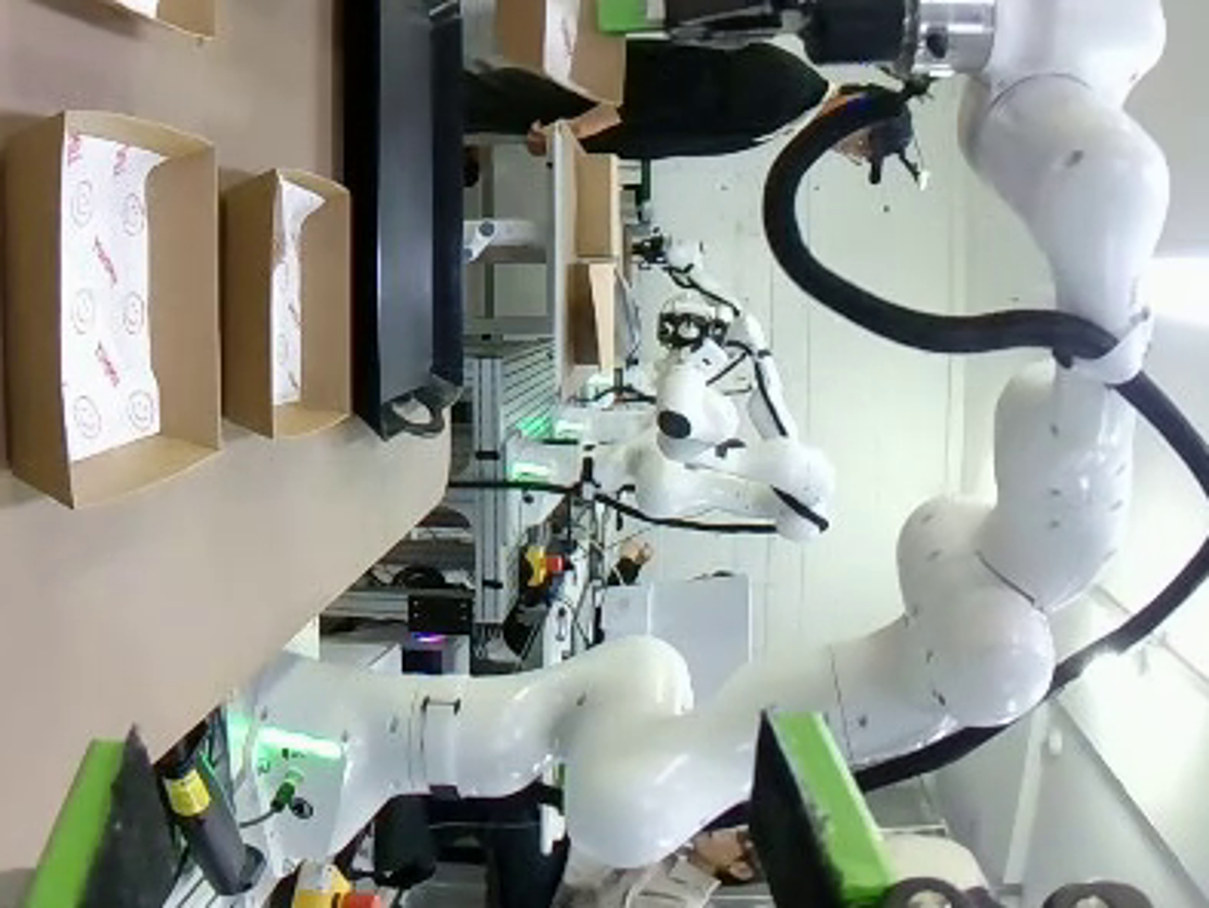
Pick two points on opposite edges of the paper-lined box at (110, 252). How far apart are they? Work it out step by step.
Physical size ≈ 15.8 cm
Edge pixels: (108, 114), (114, 494)
Apparent size = √((114 - 108)² + (494 - 114)²) = 380 px
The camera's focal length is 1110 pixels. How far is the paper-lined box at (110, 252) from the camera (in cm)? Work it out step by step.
Depth = focal length × physical size / apparent size = 1110 × 15.8 / 380 = 46.2 cm
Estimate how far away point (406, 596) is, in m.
2.583
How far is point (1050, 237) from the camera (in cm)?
59.4
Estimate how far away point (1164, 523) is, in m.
3.062
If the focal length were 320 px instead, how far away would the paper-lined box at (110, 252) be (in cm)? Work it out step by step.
Depth = focal length × physical size / apparent size = 320 × 15.8 / 380 = 13.3 cm
